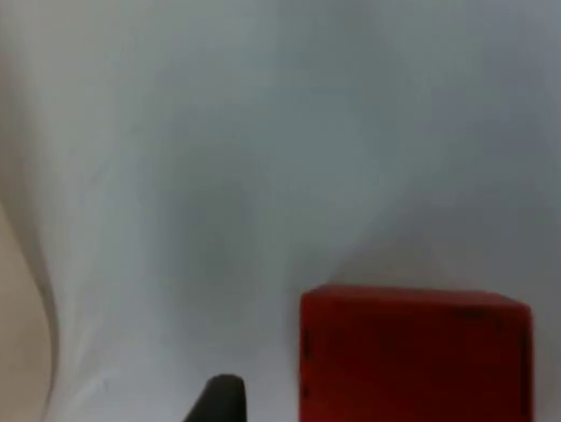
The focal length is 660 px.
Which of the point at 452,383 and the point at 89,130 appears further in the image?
the point at 89,130

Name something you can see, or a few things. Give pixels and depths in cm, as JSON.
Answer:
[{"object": "red block", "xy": [414, 382], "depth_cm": 13.8}]

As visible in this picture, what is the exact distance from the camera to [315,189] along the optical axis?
196 millimetres

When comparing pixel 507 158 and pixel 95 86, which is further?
pixel 95 86

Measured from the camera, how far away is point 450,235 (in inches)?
7.39

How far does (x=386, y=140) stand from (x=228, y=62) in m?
0.054

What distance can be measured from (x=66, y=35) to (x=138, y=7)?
25 mm

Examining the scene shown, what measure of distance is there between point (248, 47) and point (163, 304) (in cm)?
8.3

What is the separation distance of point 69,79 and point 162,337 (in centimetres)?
8.7

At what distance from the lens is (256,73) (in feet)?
0.663

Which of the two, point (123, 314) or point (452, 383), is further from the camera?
point (123, 314)

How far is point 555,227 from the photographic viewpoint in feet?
0.601

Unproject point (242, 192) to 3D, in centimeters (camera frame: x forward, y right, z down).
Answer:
(19.9, -1.1, -0.6)

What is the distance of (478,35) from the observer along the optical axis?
0.630ft

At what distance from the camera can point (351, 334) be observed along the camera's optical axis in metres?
0.141

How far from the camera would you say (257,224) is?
19.7 centimetres

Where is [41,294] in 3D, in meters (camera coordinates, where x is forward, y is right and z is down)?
(0.205, -0.075, 0.026)

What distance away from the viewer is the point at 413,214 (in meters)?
0.190
